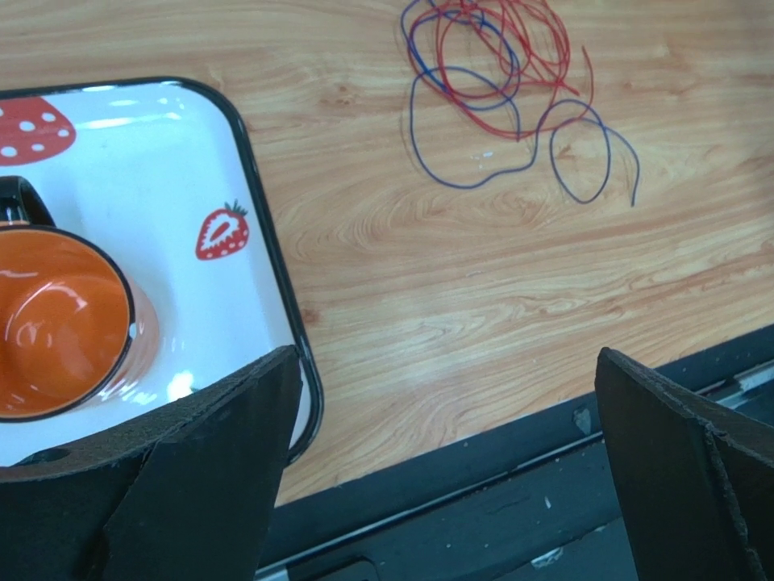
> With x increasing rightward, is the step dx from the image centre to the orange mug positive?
No.
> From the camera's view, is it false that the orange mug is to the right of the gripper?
Yes.
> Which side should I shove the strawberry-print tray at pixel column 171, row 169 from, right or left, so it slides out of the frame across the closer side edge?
Right.
